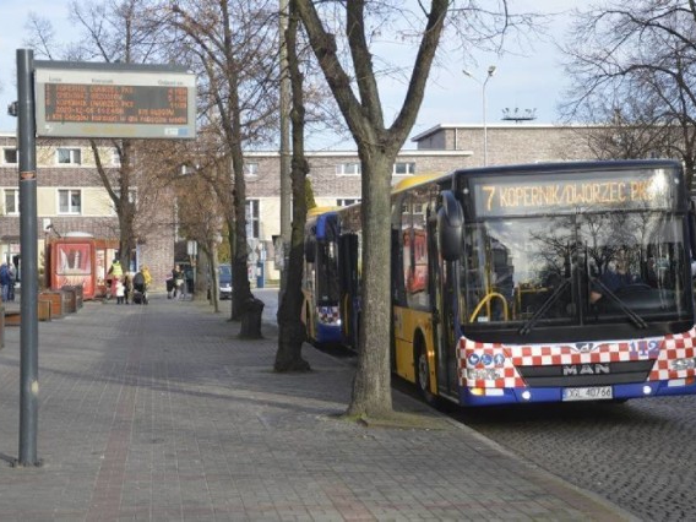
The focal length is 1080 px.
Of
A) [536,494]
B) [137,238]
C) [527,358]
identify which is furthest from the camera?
[137,238]

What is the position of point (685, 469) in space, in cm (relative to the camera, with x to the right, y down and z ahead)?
(291, 180, 932)

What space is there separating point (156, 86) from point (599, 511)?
15.9 feet

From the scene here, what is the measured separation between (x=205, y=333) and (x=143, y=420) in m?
15.5

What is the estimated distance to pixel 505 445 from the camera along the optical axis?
10.9 m

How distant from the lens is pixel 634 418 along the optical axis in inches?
495

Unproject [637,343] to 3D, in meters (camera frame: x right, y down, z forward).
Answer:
(3.06, 0.87, 11.39)

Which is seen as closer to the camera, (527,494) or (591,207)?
(527,494)

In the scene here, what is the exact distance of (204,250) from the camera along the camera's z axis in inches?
1747

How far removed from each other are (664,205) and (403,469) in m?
4.72

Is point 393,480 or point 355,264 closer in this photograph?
point 393,480

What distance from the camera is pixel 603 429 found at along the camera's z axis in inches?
465

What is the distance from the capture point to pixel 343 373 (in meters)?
17.3

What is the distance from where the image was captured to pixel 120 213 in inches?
1901

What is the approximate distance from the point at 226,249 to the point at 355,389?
5180cm

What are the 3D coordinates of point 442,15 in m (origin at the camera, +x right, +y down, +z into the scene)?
(0.98, -2.53, 11.15)

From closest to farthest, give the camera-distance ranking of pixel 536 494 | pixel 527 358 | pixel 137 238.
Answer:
pixel 536 494
pixel 527 358
pixel 137 238

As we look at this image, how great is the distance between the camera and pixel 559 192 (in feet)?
38.4

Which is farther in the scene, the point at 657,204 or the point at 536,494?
the point at 657,204

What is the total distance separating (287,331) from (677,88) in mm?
13562

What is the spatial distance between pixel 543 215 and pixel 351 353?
11.7m

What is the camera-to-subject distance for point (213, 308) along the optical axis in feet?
132

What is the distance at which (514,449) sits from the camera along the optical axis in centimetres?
1068
